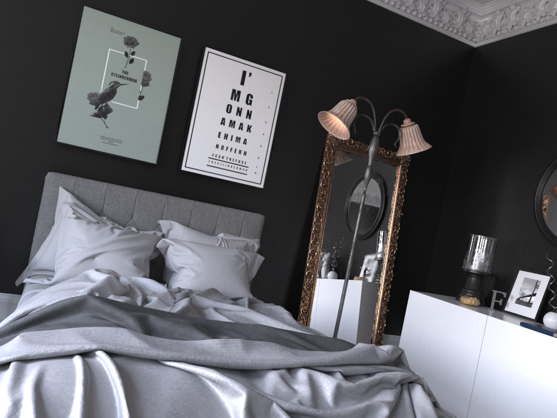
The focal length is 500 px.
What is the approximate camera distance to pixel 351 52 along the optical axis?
16.0 feet

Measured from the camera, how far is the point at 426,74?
5.25 m

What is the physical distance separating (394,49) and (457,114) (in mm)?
1030

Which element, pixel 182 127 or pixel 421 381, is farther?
pixel 182 127

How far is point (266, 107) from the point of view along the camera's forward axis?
451cm

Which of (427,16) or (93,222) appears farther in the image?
(427,16)

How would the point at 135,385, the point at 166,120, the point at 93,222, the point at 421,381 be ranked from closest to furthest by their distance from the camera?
the point at 135,385 < the point at 421,381 < the point at 93,222 < the point at 166,120

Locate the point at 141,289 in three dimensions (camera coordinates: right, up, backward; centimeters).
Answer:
(-80, -47, -293)

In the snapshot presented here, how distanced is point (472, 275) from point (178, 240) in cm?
267

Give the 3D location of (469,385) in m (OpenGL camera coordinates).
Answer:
(1.47, -1.36, -3.87)

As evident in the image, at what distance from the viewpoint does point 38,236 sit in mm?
3736

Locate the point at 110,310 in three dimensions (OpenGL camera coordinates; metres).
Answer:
(-0.70, -0.42, -2.10)

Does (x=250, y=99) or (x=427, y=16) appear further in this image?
(x=427, y=16)

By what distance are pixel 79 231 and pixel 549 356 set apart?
3262 millimetres

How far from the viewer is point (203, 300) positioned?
306 cm

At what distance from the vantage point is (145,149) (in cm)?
411

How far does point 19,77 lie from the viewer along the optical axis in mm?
3755

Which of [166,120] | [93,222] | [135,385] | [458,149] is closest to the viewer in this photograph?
[135,385]

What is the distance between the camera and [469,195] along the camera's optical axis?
16.8 ft

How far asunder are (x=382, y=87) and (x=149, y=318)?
3.70 meters

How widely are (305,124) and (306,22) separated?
927 millimetres

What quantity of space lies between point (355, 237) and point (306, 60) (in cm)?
172

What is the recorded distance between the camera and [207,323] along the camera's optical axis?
2416 millimetres
